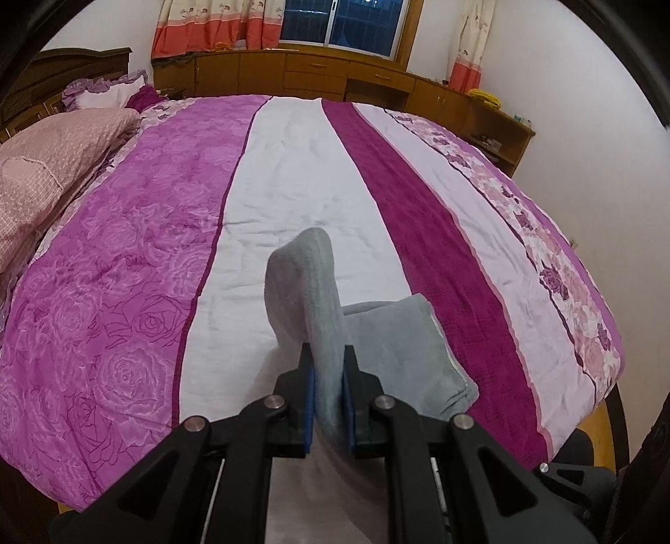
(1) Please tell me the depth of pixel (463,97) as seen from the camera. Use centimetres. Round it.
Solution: 160 centimetres or so.
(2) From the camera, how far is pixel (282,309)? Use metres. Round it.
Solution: 0.14 metres.
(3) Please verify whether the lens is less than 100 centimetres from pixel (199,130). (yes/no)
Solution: Yes
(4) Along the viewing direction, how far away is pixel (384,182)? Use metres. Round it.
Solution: Roughly 0.56 metres.
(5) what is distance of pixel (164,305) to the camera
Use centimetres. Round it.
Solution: Approximately 28 centimetres.
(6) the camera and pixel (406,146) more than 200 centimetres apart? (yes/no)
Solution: No
